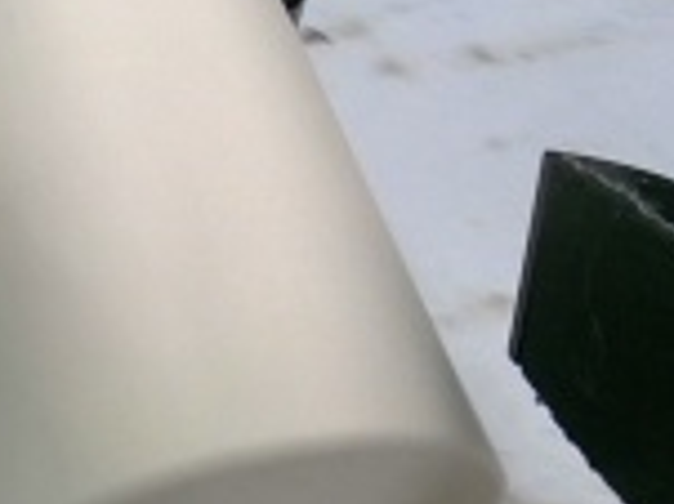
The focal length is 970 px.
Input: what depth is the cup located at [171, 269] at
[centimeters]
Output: In camera coordinates, the cup located at [171, 269] has a depth of 8.1 centimetres.
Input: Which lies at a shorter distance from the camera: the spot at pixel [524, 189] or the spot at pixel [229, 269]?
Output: Of the spot at pixel [524, 189] and the spot at pixel [229, 269], the camera is closer to the spot at pixel [229, 269].
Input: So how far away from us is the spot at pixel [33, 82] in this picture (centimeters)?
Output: Along the camera's viewing axis, the spot at pixel [33, 82] is 10.7 centimetres out.
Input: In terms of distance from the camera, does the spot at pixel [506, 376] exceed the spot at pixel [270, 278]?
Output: Yes
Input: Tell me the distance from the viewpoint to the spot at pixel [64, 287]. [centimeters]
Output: The spot at pixel [64, 287] has a depth from the camera of 8.2 centimetres.
